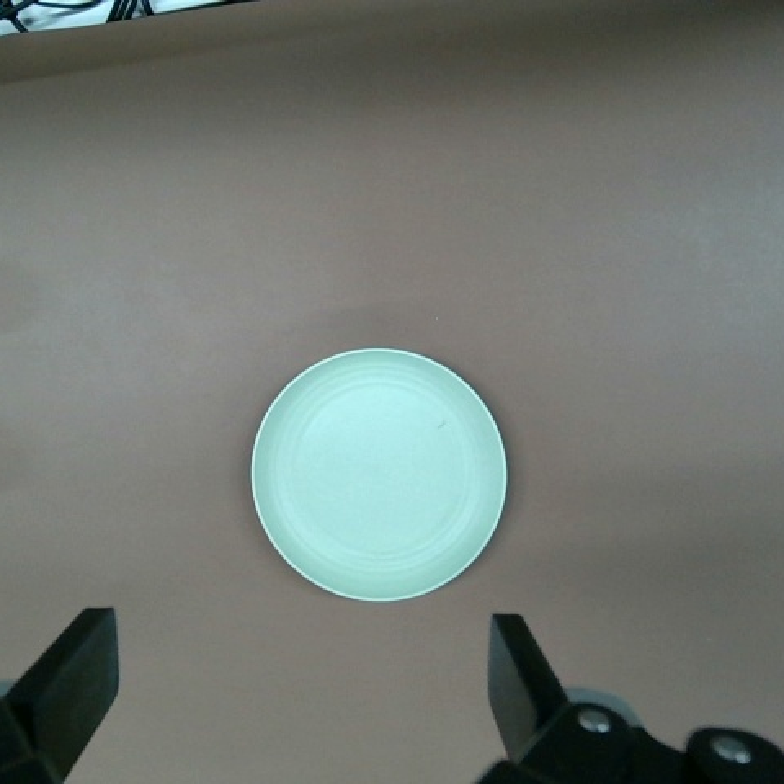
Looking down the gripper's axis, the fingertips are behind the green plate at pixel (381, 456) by 0.411 metres.
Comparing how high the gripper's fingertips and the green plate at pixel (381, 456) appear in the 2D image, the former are lower.
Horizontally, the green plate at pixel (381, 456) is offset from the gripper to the right.
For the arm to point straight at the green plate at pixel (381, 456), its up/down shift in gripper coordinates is 0.045 metres down.
